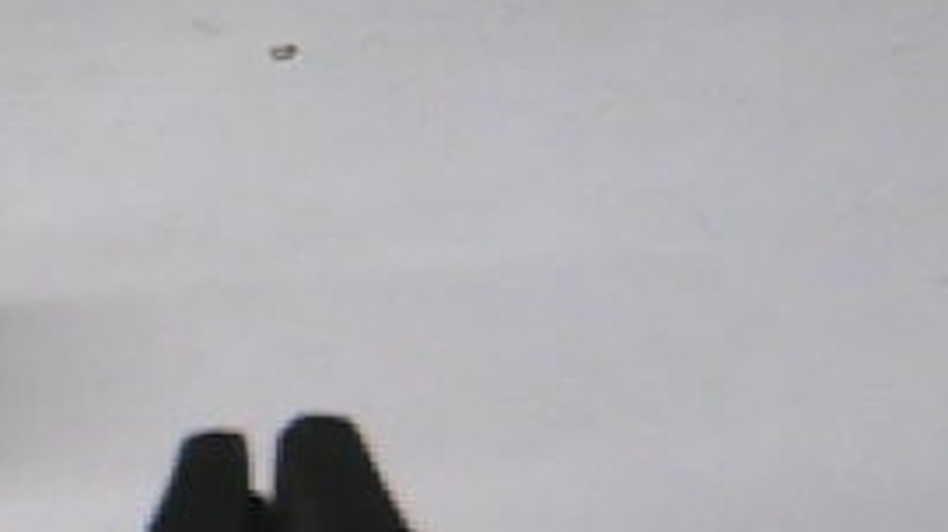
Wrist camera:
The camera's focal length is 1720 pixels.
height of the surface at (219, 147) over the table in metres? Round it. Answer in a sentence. Its height is 0.00 m.
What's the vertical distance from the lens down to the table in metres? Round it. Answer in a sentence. The camera is at 0.25 m.
